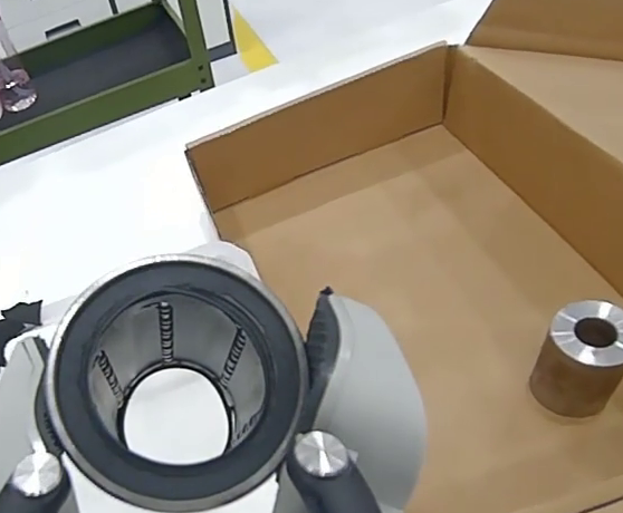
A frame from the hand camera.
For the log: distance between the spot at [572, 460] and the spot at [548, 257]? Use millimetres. approximately 137 mm
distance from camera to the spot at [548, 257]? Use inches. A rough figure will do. approximately 15 in
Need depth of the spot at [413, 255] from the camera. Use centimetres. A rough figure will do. approximately 39 cm
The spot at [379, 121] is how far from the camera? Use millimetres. approximately 455 mm
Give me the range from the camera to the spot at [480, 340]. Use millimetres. approximately 336 mm
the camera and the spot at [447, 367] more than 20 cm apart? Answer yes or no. yes
